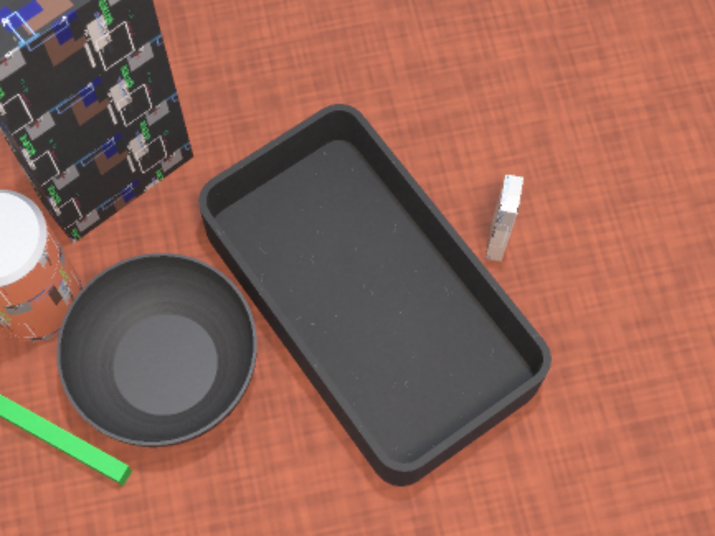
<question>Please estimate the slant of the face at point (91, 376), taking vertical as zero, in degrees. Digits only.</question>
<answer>46</answer>
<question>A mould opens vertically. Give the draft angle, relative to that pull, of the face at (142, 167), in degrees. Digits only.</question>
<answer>0</answer>
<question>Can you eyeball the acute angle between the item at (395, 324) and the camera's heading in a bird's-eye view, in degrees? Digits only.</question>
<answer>37</answer>
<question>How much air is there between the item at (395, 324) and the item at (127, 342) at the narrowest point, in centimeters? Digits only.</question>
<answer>0.9</answer>
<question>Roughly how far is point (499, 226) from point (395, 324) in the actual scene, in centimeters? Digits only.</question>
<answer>10.2</answer>
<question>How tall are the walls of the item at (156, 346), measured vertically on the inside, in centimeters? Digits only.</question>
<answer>4.3</answer>
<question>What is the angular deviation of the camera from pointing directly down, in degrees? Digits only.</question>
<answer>20</answer>
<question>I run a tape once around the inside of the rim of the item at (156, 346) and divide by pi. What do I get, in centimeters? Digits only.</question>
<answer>12.8</answer>
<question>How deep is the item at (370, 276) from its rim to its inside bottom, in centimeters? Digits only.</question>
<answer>4.7</answer>
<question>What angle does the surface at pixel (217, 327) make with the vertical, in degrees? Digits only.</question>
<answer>53</answer>
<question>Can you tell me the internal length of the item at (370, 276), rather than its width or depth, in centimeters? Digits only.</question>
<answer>23.3</answer>
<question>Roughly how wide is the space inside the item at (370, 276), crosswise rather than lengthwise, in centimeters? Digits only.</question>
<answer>12.3</answer>
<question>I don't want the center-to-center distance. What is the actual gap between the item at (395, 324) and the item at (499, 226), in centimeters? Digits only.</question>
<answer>2.0</answer>
